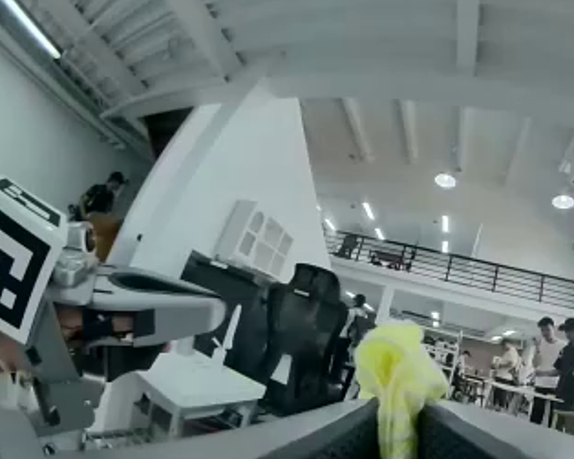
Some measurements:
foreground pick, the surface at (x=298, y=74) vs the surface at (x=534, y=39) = surface at (x=534, y=39)
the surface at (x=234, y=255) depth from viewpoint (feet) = 10.1
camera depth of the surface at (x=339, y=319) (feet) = 4.5
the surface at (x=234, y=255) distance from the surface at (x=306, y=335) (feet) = 5.8
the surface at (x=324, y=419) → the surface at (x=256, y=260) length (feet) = 11.1
